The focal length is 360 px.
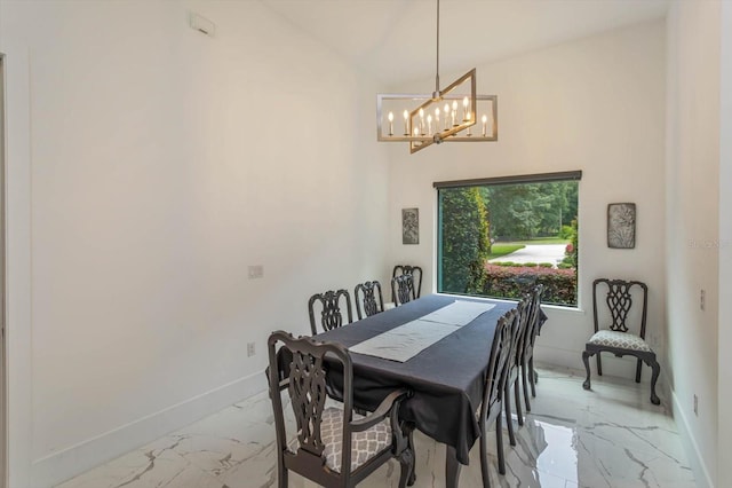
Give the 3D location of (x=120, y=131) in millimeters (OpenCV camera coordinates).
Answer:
(-1680, -772, 2490)

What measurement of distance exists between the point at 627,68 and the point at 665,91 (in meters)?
0.44

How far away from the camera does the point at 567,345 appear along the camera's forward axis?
4102 millimetres

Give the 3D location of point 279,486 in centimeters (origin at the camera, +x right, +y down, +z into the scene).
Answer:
(-44, 123, 186)

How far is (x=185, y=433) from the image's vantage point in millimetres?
2740

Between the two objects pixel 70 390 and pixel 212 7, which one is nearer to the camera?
pixel 70 390

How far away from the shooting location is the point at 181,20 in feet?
9.29

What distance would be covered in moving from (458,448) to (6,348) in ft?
8.05

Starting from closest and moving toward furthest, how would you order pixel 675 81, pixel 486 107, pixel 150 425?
1. pixel 150 425
2. pixel 675 81
3. pixel 486 107

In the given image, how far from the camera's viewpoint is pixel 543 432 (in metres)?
2.73

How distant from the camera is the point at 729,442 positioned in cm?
174

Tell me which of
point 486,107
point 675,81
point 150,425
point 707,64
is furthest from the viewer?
point 486,107

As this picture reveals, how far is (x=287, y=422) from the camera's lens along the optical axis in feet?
9.41

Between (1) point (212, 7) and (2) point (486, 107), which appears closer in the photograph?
(1) point (212, 7)

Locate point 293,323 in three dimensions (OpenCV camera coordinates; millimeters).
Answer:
(-770, 843, 3855)

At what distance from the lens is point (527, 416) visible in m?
2.99

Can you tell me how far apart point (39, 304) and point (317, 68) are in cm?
338

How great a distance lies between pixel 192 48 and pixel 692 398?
4.41 metres

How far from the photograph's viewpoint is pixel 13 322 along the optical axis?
2.02m

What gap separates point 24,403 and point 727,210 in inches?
151

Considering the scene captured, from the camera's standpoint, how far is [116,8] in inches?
96.3

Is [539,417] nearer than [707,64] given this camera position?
No

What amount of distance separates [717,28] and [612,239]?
238 centimetres
